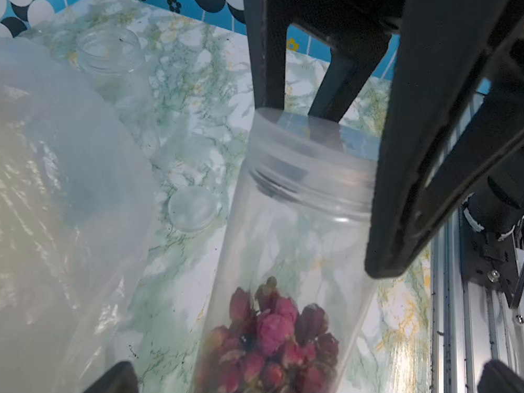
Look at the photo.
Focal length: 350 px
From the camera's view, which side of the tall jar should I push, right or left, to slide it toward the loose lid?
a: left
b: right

b

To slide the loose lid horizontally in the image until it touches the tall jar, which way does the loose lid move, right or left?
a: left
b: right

b

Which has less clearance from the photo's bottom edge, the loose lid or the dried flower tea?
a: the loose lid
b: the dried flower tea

b

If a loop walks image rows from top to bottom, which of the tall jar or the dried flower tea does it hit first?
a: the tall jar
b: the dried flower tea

a

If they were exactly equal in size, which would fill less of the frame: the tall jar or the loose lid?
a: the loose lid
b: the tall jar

a

